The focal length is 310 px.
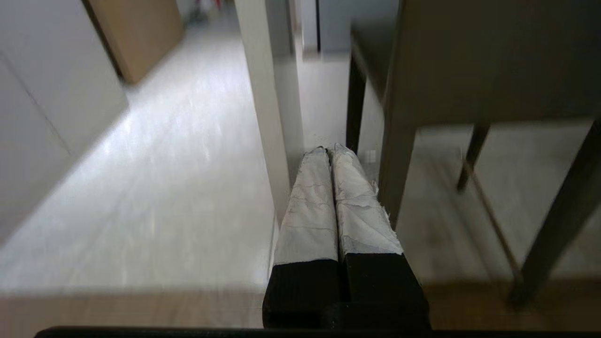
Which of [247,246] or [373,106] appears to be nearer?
[247,246]

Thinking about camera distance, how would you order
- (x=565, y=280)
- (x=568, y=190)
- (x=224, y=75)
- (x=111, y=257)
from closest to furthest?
(x=568, y=190), (x=565, y=280), (x=111, y=257), (x=224, y=75)

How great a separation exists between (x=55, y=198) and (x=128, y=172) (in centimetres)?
28.4

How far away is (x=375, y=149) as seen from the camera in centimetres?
130.5

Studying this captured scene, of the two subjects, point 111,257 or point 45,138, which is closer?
point 111,257

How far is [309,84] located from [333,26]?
49.3 cm

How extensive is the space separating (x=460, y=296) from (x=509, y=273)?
16.6 cm

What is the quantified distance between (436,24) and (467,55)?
0.06m

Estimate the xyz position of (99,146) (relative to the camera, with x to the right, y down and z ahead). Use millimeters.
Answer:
(-1003, -125, 1470)

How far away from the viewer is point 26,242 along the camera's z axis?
40.62 inches

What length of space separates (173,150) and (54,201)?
49.4 cm

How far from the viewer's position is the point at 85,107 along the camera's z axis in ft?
4.67

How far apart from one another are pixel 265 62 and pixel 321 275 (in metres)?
0.44

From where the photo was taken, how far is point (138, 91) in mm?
1973

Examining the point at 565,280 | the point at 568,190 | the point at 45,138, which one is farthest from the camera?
the point at 45,138

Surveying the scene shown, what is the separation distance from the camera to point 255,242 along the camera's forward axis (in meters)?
0.96

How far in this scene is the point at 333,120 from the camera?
1518 mm

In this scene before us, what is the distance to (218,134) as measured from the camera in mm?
1486

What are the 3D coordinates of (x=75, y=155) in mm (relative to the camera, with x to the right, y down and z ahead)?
(-1032, -74, 1348)

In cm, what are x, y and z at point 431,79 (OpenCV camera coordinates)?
(16.0, -11.7, 38.4)

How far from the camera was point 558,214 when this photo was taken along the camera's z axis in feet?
1.89

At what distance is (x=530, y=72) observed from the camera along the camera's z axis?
374mm

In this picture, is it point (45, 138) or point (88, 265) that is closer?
point (88, 265)
